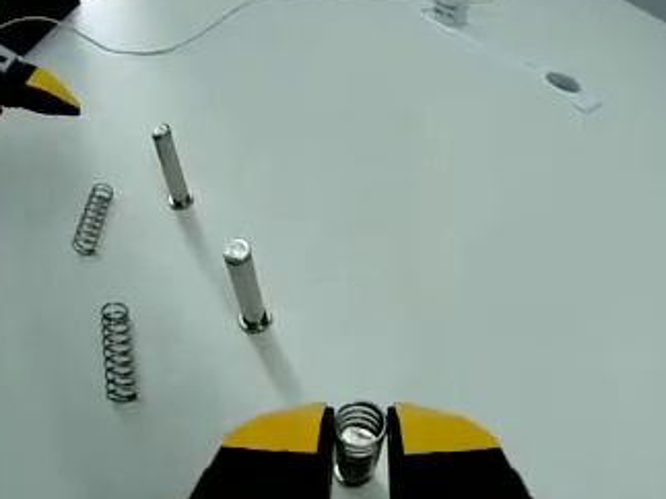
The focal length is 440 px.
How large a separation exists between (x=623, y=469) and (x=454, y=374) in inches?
4.12

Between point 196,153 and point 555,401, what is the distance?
0.281 meters

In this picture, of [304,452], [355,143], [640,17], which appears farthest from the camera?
[640,17]

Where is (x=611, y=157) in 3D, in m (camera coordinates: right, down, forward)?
(0.237, -0.073, 0.310)

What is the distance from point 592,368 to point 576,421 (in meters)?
0.034

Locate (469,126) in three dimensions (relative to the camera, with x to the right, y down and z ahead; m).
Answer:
(0.110, -0.098, 0.329)

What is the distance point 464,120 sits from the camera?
334 millimetres

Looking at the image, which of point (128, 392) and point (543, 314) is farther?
point (543, 314)

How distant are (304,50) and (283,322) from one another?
307 mm

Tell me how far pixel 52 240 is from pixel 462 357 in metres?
0.263

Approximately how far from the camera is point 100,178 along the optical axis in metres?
0.289

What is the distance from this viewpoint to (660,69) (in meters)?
0.449

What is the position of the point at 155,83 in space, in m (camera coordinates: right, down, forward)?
(-0.173, -0.155, 0.372)

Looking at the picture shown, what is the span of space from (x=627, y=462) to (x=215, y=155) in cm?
32.3

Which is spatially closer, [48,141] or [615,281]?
[615,281]

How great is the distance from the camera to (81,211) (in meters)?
0.267

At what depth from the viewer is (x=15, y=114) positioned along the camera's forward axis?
1.151ft

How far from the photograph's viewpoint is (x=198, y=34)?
17.51 inches

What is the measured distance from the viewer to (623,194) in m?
0.281

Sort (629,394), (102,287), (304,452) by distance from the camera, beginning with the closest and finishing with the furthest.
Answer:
(304,452) < (629,394) < (102,287)

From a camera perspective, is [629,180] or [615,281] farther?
[629,180]

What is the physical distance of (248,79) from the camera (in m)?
0.373

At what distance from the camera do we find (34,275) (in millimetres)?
231
